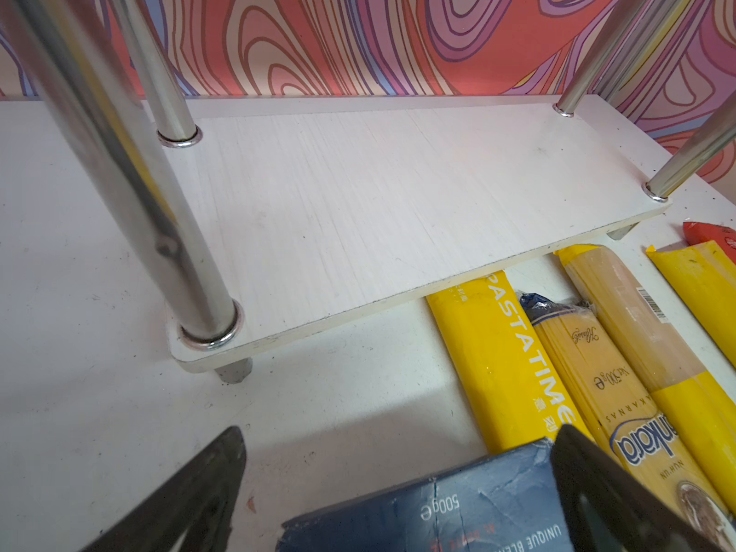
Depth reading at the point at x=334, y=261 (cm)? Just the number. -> 21.1
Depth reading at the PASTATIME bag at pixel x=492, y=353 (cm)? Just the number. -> 23.1
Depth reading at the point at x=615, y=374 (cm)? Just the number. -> 24.3
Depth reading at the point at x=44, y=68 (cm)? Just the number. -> 7.1
